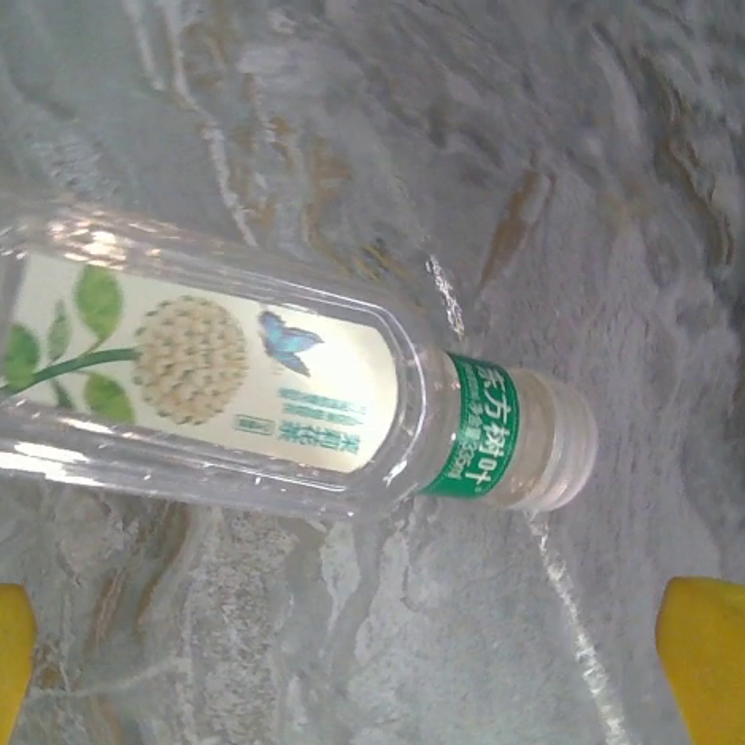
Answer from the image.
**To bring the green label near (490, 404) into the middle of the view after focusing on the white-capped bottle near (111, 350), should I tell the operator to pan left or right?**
right

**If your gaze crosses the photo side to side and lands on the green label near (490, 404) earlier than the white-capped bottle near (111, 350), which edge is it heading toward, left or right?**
left

